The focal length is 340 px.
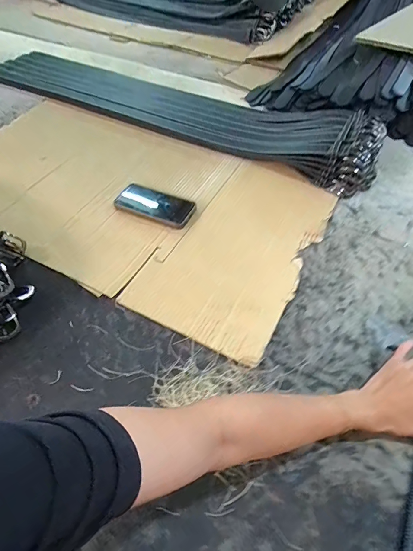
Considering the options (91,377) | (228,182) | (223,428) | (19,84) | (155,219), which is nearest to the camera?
(223,428)

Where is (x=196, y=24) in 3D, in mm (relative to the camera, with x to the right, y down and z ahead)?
(-39, -972, 1325)

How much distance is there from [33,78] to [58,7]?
3.559ft

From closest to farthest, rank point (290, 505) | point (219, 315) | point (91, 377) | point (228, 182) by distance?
1. point (290, 505)
2. point (91, 377)
3. point (219, 315)
4. point (228, 182)

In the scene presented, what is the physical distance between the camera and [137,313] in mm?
563

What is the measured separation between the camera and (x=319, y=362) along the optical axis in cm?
51.9

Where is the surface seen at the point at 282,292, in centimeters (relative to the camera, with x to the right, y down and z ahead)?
(13.2, 2.9, 59.1)

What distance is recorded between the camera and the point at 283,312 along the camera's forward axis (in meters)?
0.567

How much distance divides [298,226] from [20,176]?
2.015 feet

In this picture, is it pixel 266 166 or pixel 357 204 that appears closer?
pixel 357 204

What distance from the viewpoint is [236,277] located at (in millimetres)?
617

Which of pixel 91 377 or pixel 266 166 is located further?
pixel 266 166

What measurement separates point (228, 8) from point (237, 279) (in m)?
1.234

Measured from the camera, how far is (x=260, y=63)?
1168mm

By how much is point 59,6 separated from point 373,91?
167.2 centimetres

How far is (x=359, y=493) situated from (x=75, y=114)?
3.443ft

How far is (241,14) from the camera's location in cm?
129.0

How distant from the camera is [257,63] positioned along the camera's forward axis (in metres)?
1.164

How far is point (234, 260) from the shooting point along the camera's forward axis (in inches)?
25.28

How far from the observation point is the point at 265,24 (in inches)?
50.22

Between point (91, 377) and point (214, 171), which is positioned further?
point (214, 171)

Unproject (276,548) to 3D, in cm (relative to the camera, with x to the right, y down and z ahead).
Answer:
(8.1, 31.2, 38.5)

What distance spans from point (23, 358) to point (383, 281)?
0.622 metres
